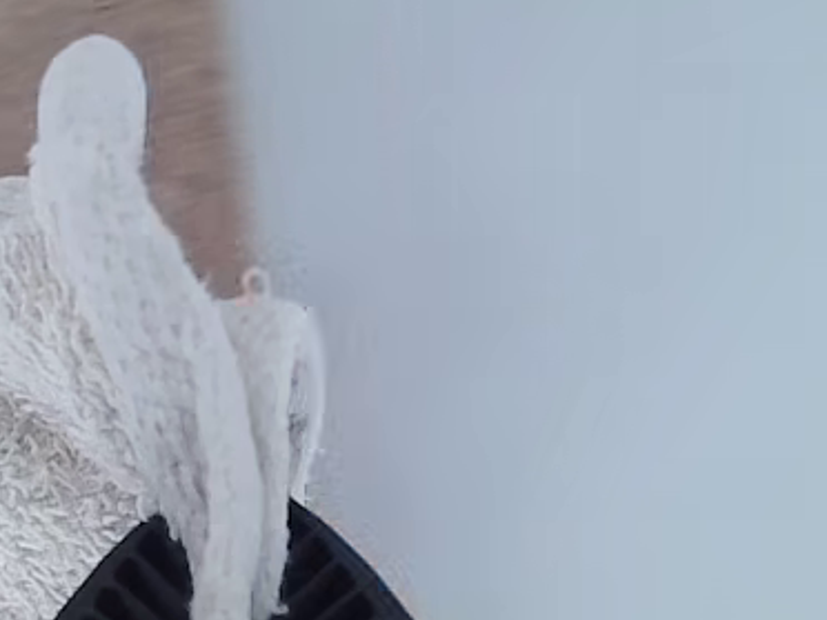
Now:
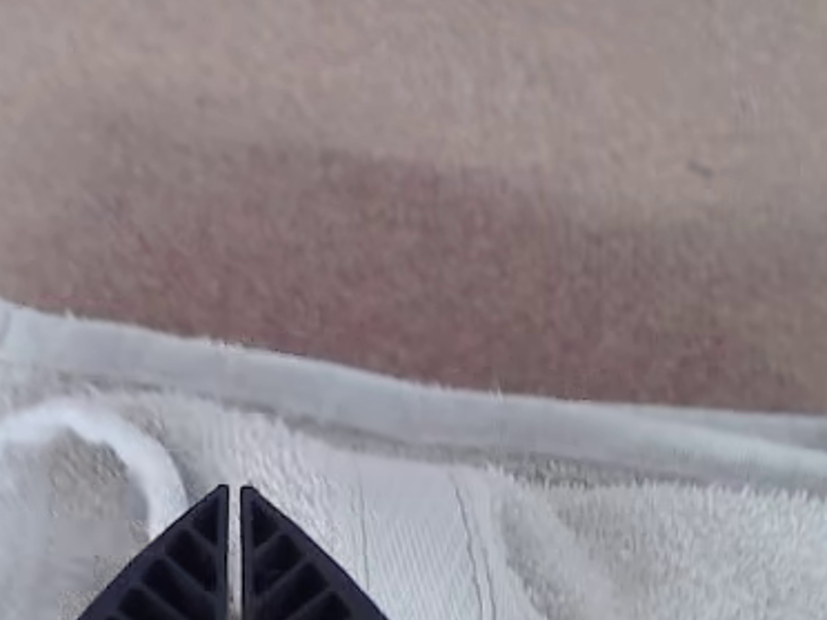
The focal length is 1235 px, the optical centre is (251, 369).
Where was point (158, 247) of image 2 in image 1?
out of view
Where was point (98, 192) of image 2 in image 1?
out of view
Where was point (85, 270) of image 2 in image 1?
out of view
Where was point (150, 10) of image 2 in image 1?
out of view
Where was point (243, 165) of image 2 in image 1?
out of view
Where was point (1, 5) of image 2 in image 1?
out of view
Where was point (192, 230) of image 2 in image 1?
out of view
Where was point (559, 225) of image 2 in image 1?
out of view
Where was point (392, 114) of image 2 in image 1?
out of view
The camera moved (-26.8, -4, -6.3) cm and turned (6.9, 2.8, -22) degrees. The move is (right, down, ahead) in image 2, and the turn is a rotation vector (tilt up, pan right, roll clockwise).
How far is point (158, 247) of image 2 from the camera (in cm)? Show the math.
Match in image 1: out of view, so can't triangulate
Depth by eye ≈ 24.7 cm
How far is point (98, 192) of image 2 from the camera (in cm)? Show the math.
Match in image 1: out of view, so can't triangulate
Depth by eye ≈ 25.0 cm
